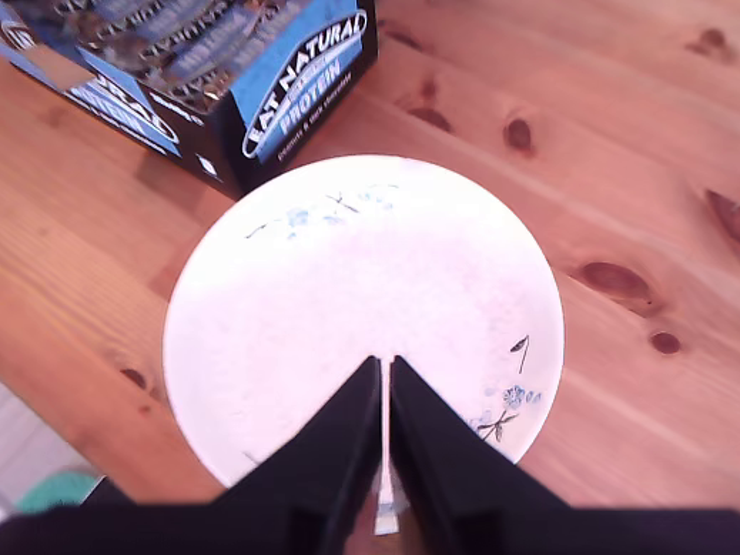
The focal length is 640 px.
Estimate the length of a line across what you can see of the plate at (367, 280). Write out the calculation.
Real size ~ 19.4 cm
Edge pixels: (164, 331), (559, 298)
Size in pixels = sqrt((559 - 164)**2 + (331 - 298)**2) = 396 px
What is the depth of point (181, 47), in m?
0.402
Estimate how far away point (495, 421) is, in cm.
30.6
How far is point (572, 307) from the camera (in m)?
0.347
